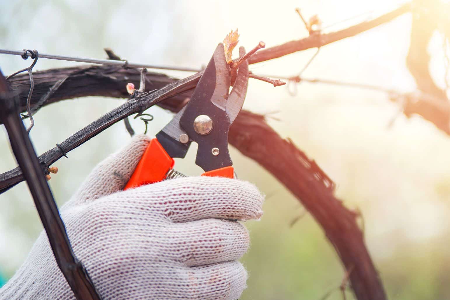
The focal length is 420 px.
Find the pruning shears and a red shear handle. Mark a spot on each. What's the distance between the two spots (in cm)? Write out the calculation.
Pruning shears: pixel (198, 125), depth ~ 28.5 cm
Red shear handle: pixel (151, 166), depth ~ 29.5 cm
Gap across the image ~ 4.5 cm
Depth gap = 29.5 - 28.5 = 1.0 cm
Straight-line distance = sqrt(gap across the image**2 + depth gap**2) = sqrt(4.5**2 + 1.0**2) = 4.6 cm
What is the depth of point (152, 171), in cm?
29.6
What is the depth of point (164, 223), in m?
0.264
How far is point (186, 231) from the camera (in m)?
0.264
